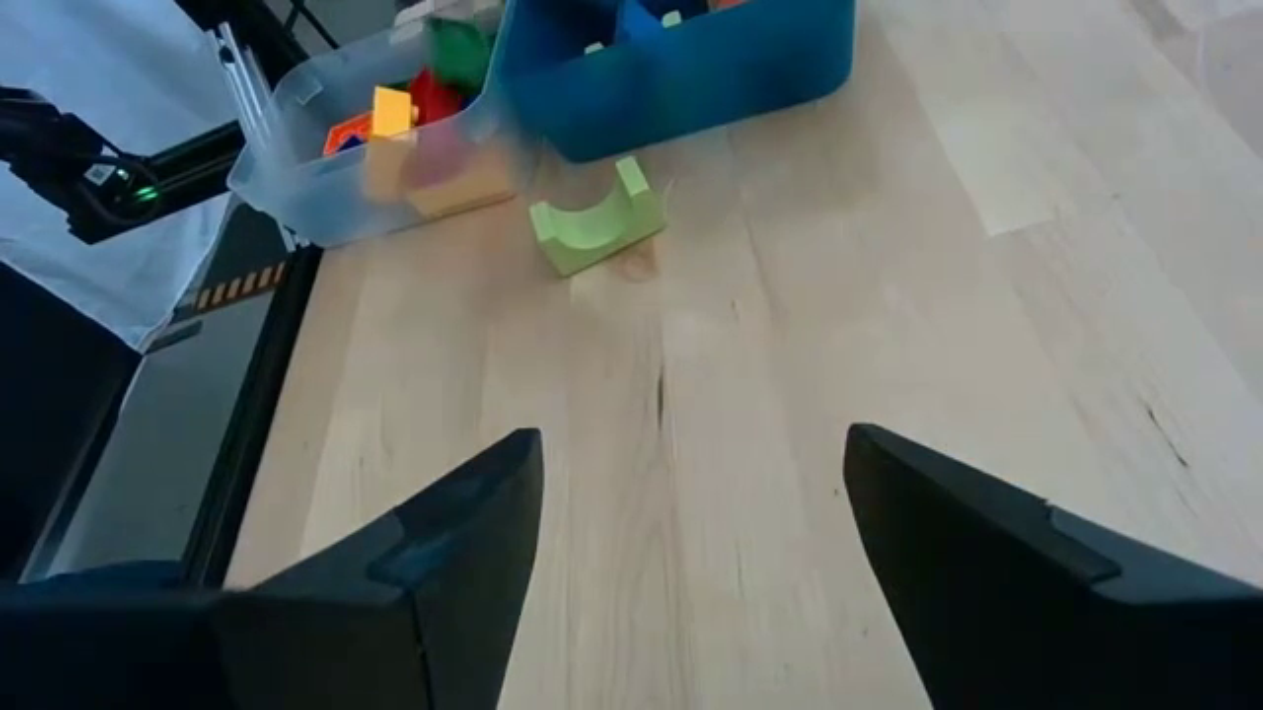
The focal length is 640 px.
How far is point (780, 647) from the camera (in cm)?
20.9
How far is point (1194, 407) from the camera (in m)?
0.203
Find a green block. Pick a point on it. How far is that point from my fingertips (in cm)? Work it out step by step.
Where the fingertips would meet: pixel (691, 464), depth ≈ 10.9 cm
Green block: pixel (594, 221), depth ≈ 32.8 cm
Ahead = object depth - fingertip depth = 32.8 - 10.9 = 21.9 cm
Right of the fingertips ≈ -2.8 cm
Down from the fingertips ≈ -8.6 cm
Total distance = sqrt(ahead^2 + right^2 + down^2) = sqrt(21.9^2 + (-2.8)^2 + (-8.6)^2) = 23.7 cm
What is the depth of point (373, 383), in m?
0.347
